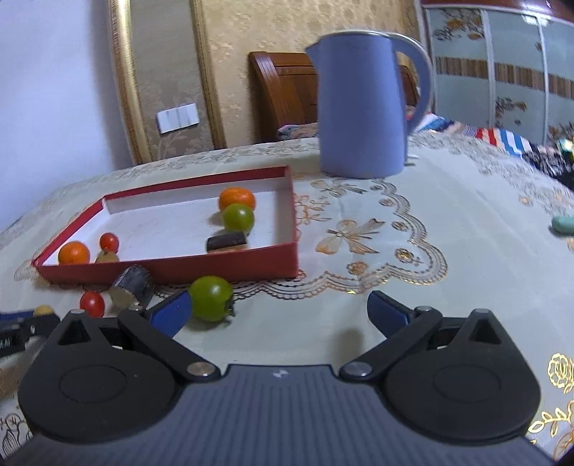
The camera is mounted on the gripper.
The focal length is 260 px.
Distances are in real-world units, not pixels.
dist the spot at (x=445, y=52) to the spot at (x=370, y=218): 3.603m
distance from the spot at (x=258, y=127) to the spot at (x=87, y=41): 0.949m
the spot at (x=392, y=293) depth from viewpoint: 0.183m
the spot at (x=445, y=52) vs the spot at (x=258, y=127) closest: the spot at (x=258, y=127)
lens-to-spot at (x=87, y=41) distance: 0.661m
